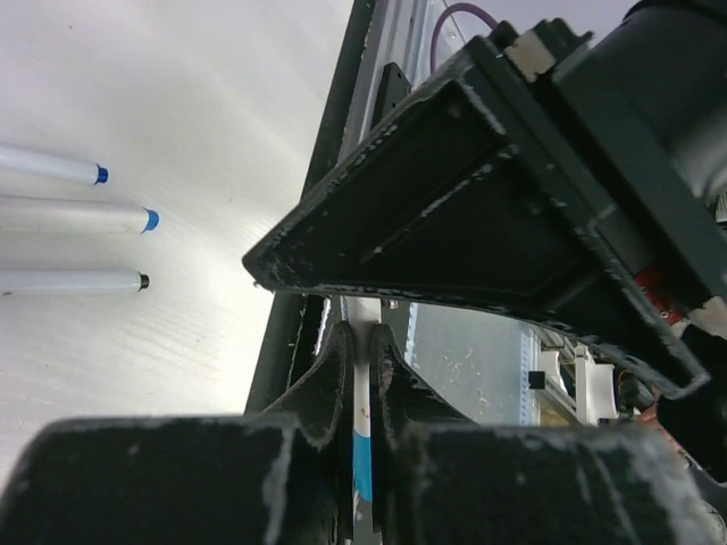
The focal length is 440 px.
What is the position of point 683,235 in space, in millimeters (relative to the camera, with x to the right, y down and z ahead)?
(73, -8, 103)

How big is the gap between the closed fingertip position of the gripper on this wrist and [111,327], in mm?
124

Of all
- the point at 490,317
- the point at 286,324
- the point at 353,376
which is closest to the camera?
the point at 353,376

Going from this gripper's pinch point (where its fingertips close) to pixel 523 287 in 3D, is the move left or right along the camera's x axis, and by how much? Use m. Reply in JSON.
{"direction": "right", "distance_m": 0.042}

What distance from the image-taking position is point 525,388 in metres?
0.693

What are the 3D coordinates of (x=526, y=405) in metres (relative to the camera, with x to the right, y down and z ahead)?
(0.244, 0.210, 0.690)

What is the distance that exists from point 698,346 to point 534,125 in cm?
10.9

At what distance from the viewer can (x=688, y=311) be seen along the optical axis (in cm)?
11.2

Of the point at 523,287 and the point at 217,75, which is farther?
the point at 217,75

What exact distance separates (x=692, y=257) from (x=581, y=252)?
2.5cm

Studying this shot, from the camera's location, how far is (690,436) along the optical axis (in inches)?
5.91

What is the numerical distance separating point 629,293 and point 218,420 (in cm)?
9.9

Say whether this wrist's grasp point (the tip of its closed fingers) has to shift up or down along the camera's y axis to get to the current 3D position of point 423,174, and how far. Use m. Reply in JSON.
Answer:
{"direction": "up", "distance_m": 0.044}

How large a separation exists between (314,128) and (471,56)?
25.7 centimetres

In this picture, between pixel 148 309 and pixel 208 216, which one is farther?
pixel 208 216

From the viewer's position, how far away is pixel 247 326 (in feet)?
0.860

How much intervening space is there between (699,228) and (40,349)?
22.4cm

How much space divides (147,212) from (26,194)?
0.150 feet

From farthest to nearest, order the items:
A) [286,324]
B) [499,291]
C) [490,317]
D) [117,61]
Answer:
[490,317] > [286,324] > [117,61] > [499,291]

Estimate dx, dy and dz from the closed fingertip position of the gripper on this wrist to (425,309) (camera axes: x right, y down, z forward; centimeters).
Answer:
(5.7, 1.9, 29.6)

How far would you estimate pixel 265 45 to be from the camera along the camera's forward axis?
300 mm

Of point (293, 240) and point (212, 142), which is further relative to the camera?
point (212, 142)

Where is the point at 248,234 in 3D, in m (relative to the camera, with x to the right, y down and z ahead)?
(-0.075, -0.023, 0.270)

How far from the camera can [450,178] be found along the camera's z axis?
111 millimetres

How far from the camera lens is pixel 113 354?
0.197m

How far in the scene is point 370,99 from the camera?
39.9 cm

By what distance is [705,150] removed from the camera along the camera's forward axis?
0.107 meters
